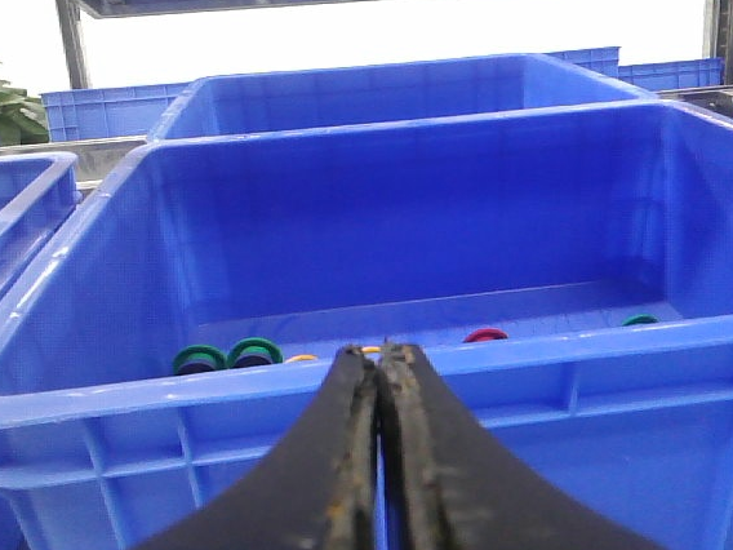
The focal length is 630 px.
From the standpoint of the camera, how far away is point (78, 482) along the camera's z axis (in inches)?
8.60

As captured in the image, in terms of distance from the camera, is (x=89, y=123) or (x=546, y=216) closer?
(x=546, y=216)

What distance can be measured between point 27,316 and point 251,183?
25.1 cm

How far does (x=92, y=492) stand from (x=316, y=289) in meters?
0.327

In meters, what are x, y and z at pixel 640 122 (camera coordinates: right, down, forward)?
(0.219, -0.122, 0.503)

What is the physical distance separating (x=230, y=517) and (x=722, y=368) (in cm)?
21.4

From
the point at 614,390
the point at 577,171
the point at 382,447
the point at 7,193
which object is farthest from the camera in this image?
the point at 577,171

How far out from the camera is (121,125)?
4.374ft

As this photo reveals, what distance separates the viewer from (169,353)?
1.503 ft

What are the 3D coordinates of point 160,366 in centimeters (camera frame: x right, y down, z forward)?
(-13.8, 6.1, 43.4)

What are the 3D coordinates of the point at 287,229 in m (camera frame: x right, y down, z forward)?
(-0.064, -0.037, 0.510)

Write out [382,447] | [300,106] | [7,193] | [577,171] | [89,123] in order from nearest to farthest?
[382,447] < [7,193] < [577,171] < [300,106] < [89,123]

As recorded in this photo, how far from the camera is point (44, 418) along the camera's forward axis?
0.200 meters

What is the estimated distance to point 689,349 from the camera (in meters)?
0.219

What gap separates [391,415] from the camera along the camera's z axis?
0.329ft

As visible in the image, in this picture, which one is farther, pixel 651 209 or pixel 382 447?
pixel 651 209

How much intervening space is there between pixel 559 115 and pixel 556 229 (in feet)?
0.322

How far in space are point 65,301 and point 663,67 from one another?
5.490ft

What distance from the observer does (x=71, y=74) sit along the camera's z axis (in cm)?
211.8

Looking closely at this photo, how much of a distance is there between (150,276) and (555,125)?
12.79 inches

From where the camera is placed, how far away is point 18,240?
14.25 inches

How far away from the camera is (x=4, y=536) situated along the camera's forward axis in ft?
1.067

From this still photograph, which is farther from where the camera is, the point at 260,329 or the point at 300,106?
the point at 300,106
